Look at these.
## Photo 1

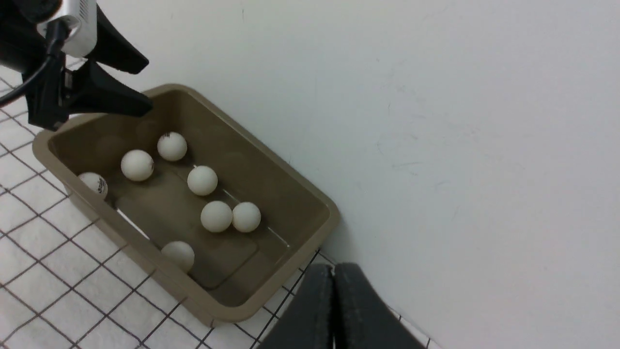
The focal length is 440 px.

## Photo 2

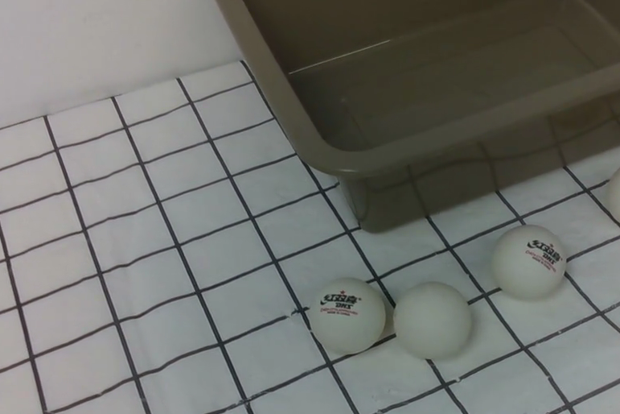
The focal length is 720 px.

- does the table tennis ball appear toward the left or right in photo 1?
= left
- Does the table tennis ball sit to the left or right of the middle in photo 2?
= right
